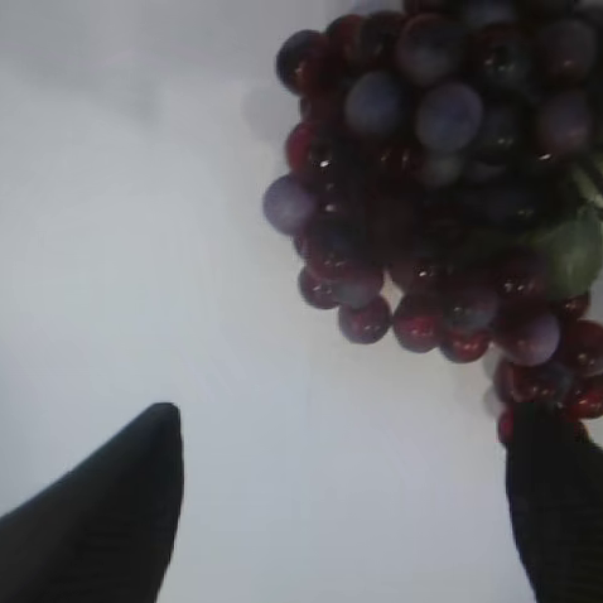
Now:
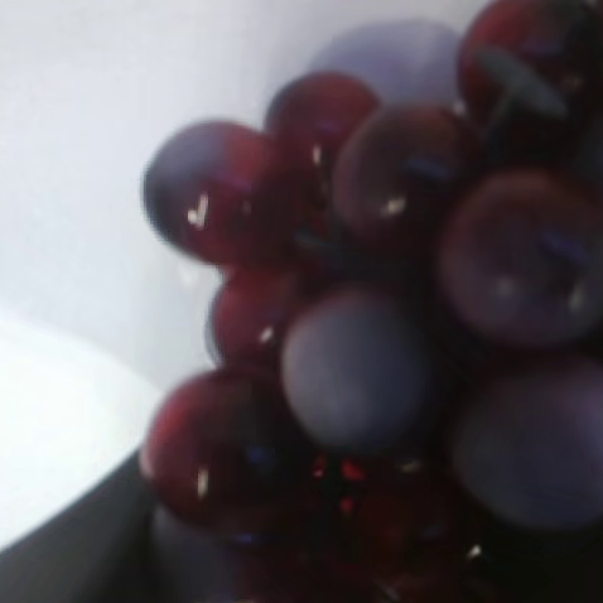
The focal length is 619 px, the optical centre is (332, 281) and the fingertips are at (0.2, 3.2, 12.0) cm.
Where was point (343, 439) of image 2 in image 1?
[367, 128]
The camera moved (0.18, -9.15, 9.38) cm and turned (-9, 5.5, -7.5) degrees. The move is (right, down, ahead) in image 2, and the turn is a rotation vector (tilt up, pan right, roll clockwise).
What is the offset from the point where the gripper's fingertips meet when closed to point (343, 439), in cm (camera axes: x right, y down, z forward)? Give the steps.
Match in image 1: (367, 128)
Lens distortion: small
Corrected for the turn = (367, 128) rotated by (9, -5.5, 7.5) degrees = (335, 23)
Parallax in y = 23 - 439 = -416 px
Pixels from centre = 23 - 281 = -258 px
Depth = (focal length · move down - pixels from centre · move ahead) / parallax = (619 · (-9.15) - (-258) · 9.38) / (-416) = (-5663.85 - (-2420.04)) / (-416) = -3243.81 / (-416) = 7.8 cm
Right of the camera = (x - centre x) · depth / focal length = (343 - 332) · 7.8 / 619 = 0.1 cm
Down from the camera = (y - centre y) · depth / focal length = (439 - 281) · 7.8 / 619 = 2.0 cm
From the fingertips = (right, down, depth) - fingertips = (0.1, 2.0, 7.8) - (0.2, 3.2, 12.0) = (-0.1, -1.2, -4.2) cm
Between the fingers? no
